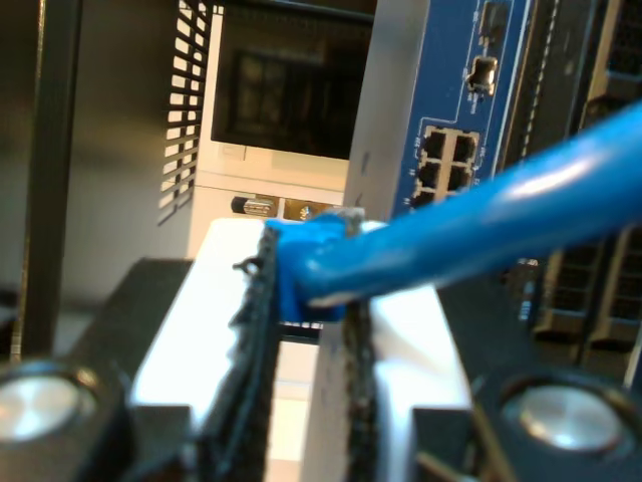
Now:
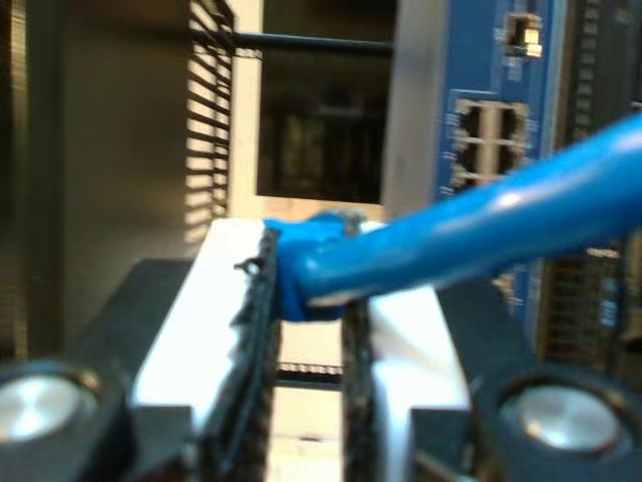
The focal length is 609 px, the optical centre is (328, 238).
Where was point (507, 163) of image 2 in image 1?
[459, 182]
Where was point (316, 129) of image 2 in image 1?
[276, 73]
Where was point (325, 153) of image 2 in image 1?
[283, 99]
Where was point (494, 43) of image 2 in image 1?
[461, 81]
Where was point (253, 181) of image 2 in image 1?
[211, 125]
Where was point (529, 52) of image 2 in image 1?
[490, 91]
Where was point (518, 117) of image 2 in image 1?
[475, 145]
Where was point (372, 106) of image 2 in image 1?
[334, 56]
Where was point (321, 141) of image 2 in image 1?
[280, 86]
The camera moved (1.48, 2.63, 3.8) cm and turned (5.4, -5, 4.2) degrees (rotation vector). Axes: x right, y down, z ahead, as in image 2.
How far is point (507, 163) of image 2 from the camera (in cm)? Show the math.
In image 1: (459, 182)
Lens distortion: small
With the camera's turn undone = (459, 182) rotated by (-5.4, 5, -4.2) degrees = (513, 227)
Disparity in y = 227 - 163 = 64 px
Pixels from centre = 227 - 238 = -11 px
Depth = (focal length * move down - pixels from centre * move ahead) / disparity = (609 * 2.63 - (-11) * 3.8) / 64 = (1601.67 - (-41.8)) / 64 = 1643.47 / 64 = 25.7 cm
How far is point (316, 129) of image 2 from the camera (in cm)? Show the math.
In image 1: (276, 73)
Lens distortion: small
With the camera's turn undone = (276, 73) rotated by (-5.4, 5, -4.2) degrees = (320, 136)
Disparity in y = 136 - 129 = 7 px, too small to triangulate
Depth ≈ 223.2 cm
